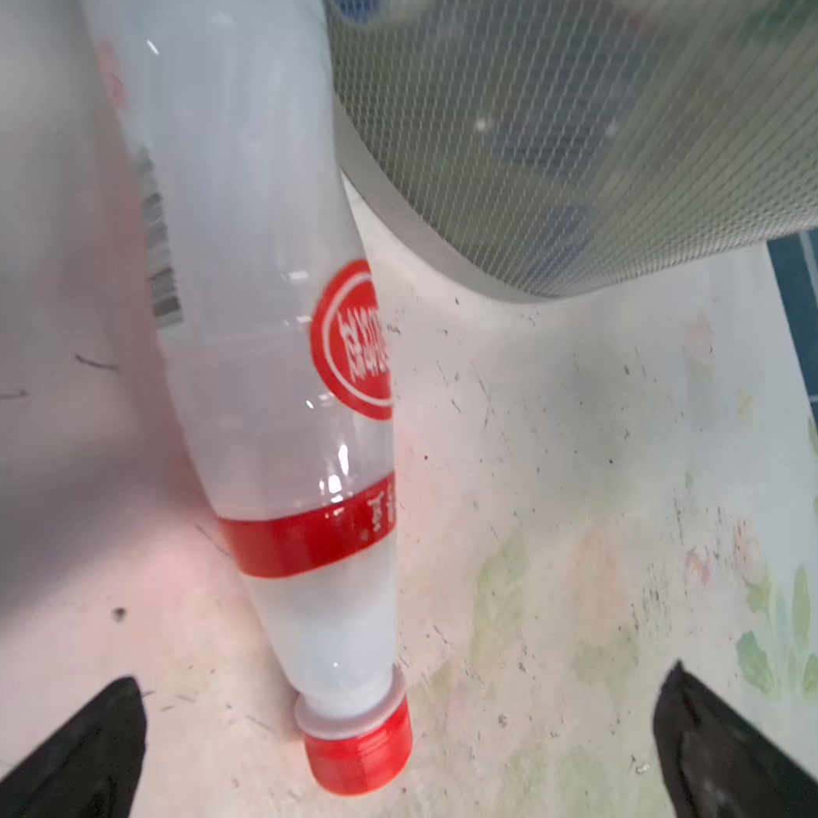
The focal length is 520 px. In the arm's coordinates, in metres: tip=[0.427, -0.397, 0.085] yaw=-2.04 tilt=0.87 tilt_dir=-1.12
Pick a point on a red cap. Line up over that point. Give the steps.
Red cap: pixel (352, 764)
Going straight down, the gripper lands at: (288, 645)
Gap right in the picture ≈ 0.025 m
Gap up in the picture ≈ -0.033 m
Picture right, in the arm's axes = (cos(yaw), sin(yaw)) = (cos(-2.04), sin(-2.04)) = (-0.452, -0.892)
Picture up, in the arm's axes = (-sin(yaw), cos(yaw)) = (0.892, -0.452)
Move = gap right · picture right + gap up · picture up = 0.025 · (-0.452, -0.892) + (-0.033) · (0.892, -0.452) = (-0.041, -0.007) m
New position = tip + move = (0.427, -0.397) + (-0.041, -0.007) = (0.386, -0.404) m
Distance to move = √((-0.041)² + (-0.007)²) = 0.042 m
Lined up before the move (within 0.02 m)? 0.042 ≥ 0.02, so no
